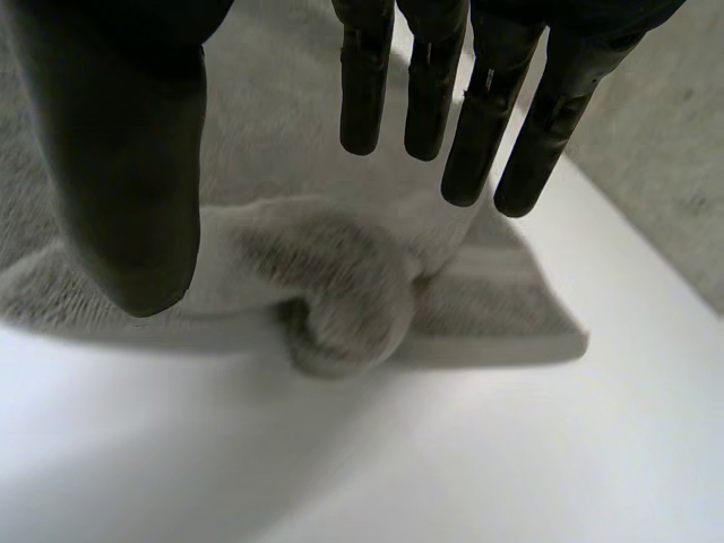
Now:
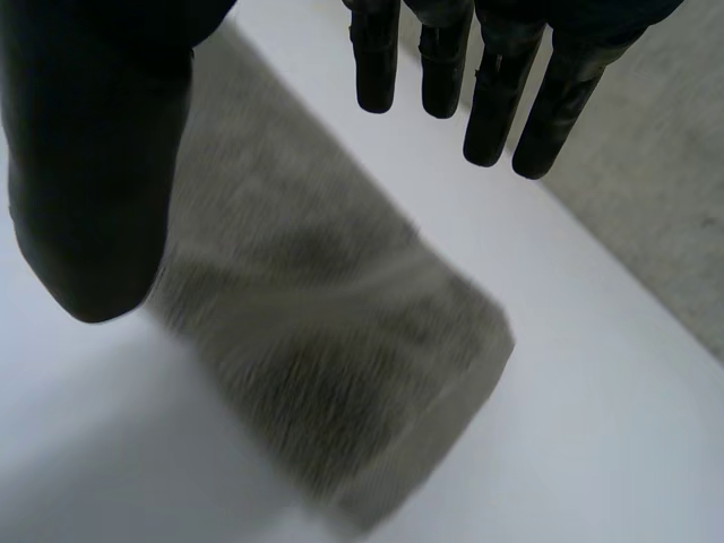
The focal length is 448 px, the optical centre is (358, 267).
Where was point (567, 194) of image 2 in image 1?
[693, 271]
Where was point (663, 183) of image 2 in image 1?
out of view
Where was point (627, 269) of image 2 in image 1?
out of view
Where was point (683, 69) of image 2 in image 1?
out of view
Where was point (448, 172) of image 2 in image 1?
[567, 246]
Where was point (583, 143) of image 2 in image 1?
[717, 220]
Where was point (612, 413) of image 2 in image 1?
out of view
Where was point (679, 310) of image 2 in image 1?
out of view
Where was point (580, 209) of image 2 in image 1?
[708, 290]
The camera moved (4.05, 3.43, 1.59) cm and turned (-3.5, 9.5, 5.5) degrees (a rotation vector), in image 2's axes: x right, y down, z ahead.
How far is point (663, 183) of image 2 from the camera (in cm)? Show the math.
Match in image 1: out of view, so can't triangulate
Depth by eye ≈ 55.1 cm
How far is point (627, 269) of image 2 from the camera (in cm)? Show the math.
Match in image 1: out of view, so can't triangulate
Depth by eye ≈ 59.9 cm
